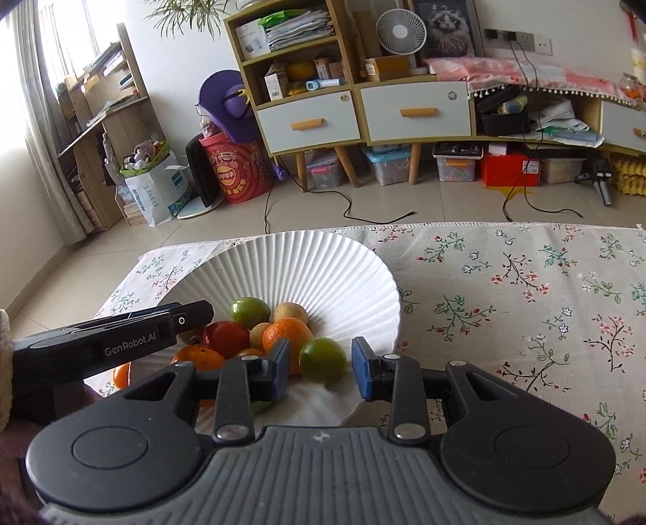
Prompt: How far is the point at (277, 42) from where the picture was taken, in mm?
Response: About 795 millimetres

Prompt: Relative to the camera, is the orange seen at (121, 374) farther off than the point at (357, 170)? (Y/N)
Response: N

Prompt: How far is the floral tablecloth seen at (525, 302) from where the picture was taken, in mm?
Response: About 203 millimetres

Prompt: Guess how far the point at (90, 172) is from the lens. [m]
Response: About 1.558 metres

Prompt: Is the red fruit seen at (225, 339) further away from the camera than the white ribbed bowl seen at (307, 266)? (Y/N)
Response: N

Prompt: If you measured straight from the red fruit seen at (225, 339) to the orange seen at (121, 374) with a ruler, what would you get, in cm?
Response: About 12.1 centimetres

